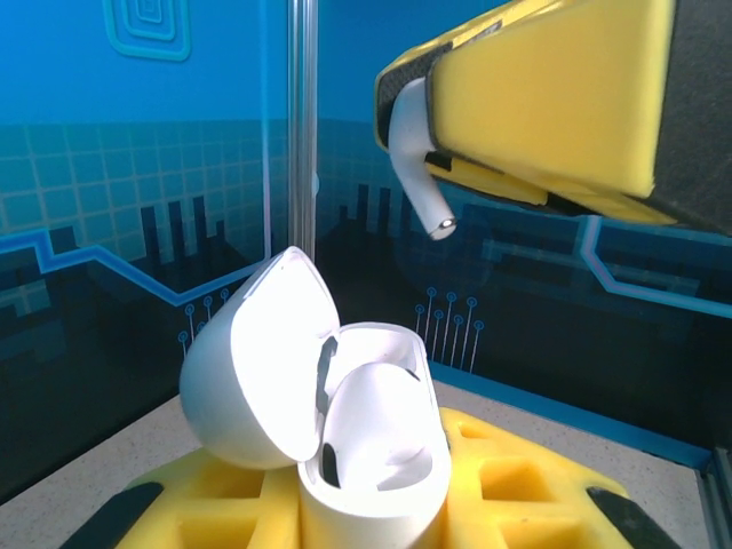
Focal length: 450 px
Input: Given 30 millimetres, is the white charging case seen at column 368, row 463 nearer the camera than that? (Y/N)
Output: N.
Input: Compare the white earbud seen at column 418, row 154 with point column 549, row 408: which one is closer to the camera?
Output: That would be the white earbud seen at column 418, row 154.
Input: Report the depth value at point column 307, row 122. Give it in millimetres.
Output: Estimated at 784 millimetres.
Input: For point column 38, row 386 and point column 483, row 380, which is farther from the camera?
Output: Point column 483, row 380 is farther.
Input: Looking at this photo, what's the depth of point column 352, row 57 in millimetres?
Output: It's roughly 729 millimetres from the lens.
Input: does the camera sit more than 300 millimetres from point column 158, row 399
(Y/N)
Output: Y.
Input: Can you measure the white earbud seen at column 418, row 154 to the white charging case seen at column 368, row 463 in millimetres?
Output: Just about 57 millimetres.
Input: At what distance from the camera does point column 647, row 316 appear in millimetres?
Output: I'd estimate 635 millimetres.
